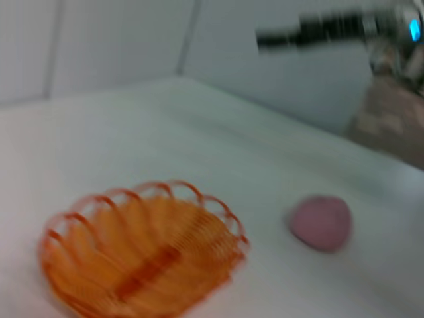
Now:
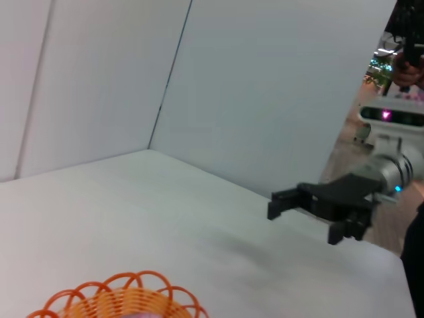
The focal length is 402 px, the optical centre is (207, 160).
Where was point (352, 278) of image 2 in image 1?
[389, 200]
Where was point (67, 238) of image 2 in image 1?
[96, 155]
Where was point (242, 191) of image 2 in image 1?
[273, 116]
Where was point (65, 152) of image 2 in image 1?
[90, 72]
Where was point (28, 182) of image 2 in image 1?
[55, 102]
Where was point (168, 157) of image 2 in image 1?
[196, 82]
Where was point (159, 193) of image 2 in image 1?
[188, 116]
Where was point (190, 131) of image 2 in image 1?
[219, 53]
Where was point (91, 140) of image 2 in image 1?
[116, 60]
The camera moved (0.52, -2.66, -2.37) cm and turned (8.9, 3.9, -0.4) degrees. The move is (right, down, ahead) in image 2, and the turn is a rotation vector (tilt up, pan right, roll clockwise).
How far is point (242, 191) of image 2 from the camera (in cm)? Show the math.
In image 1: (273, 116)
Lens distortion: small
Without the rotation = (273, 116) rotated by (-8.9, -3.9, 0.4) degrees = (245, 179)
Disparity in y = 179 - 191 = -12 px
Pixels from centre = 179 - 160 = 19 px
Depth = (focal length * move down - pixels from centre * move ahead) / disparity = (402 * (-2.66) - 19 * (-2.37)) / (-12) = (-1069.32 - (-45.03)) / (-12) = -1024.29 / (-12) = 85.4 cm
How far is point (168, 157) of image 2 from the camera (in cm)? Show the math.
In image 1: (196, 82)
Lens distortion: small
Without the rotation = (196, 82) rotated by (-8.9, -3.9, 0.4) degrees = (169, 145)
Disparity in y = 145 - 157 = -12 px
Pixels from centre = 145 - 160 = -15 px
Depth = (focal length * move down - pixels from centre * move ahead) / disparity = (402 * (-2.66) - (-15) * (-2.37)) / (-12) = (-1069.32 - 35.55) / (-12) = -1104.87 / (-12) = 92.1 cm
